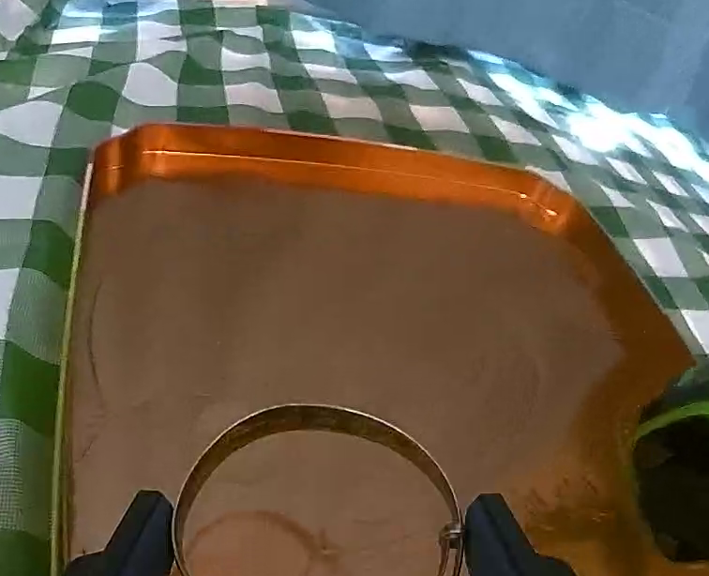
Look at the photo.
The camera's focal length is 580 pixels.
camera to the spot at (209,571) longer than camera to the spot at (444,342)?
[A] Yes
[B] No
[B] No
Relative to the camera, is the spot at (96,303) nearer than the spot at (12,54)?
[A] Yes
[B] No
[A] Yes
whether the spot at (101,4) is farther from the viewer than the spot at (578,496)
[A] Yes
[B] No
[A] Yes
Estimate how far from the lens the spot at (260,320) is.
[A] 57.3 inches
[B] 7.9 inches
[C] 29.6 inches
[D] 15.3 inches
[B] 7.9 inches
